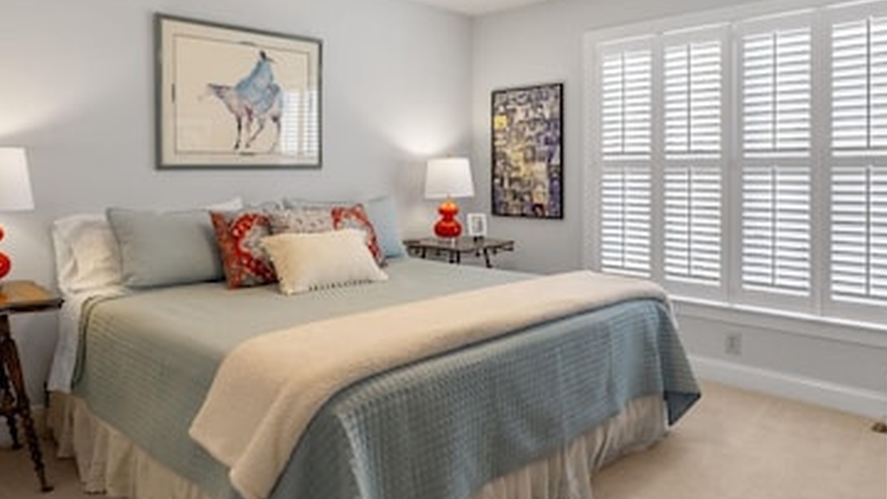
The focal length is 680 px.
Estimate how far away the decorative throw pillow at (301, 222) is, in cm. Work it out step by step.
Opposite edges: (269, 221), (334, 219)
True span ≈ 32.2 cm
Apparent span = sqrt((334 - 269)^2 + (221 - 219)^2) = 65 px
Depth = focal length * true span / apparent span = 680 * 32.2 / 65 = 336.9 cm
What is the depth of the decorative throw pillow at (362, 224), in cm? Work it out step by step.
Opposite edges: (330, 212), (385, 259)
True span ≈ 38.5 cm
Apparent span = sqrt((385 - 330)^2 + (259 - 212)^2) = 72 px
Depth = focal length * true span / apparent span = 680 * 38.5 / 72 = 363.6 cm
